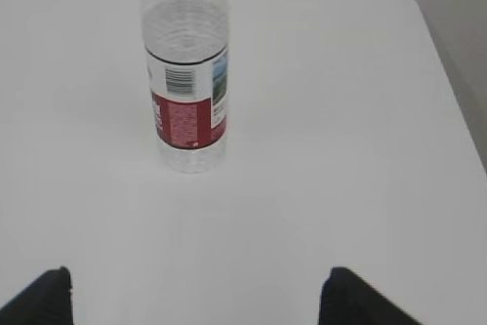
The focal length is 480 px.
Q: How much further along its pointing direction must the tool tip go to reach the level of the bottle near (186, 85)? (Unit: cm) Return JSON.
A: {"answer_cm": 24.9}
